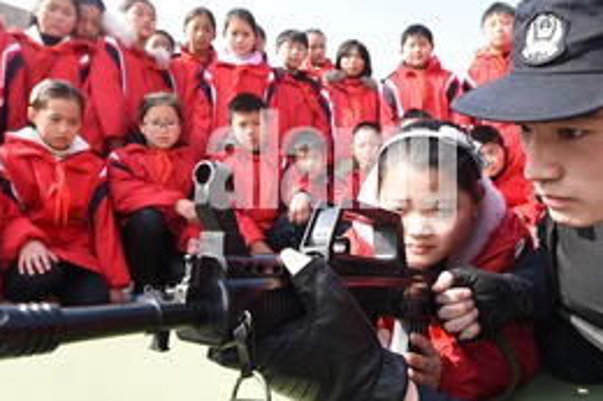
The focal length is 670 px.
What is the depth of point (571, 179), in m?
0.65
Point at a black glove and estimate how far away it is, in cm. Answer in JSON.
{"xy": [330, 355], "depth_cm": 59.7}
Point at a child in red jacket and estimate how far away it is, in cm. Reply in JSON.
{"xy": [451, 242], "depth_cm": 98.3}
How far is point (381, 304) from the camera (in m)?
0.81
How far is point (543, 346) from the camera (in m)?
1.00
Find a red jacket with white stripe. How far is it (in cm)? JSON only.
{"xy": [481, 355], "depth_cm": 91.5}
